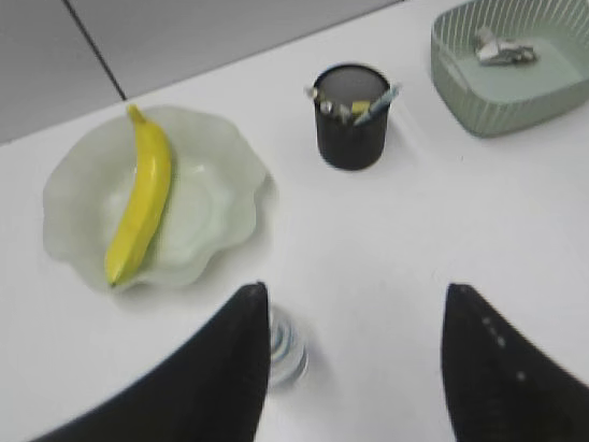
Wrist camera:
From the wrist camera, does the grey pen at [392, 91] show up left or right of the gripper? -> Right
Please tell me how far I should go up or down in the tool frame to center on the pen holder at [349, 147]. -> 9.4 centimetres down
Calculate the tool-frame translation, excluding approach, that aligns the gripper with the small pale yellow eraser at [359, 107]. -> 1.0 centimetres to the right; 4.9 centimetres down
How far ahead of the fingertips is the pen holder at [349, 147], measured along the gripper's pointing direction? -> 43.3 centimetres
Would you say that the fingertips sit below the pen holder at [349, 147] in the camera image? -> Yes
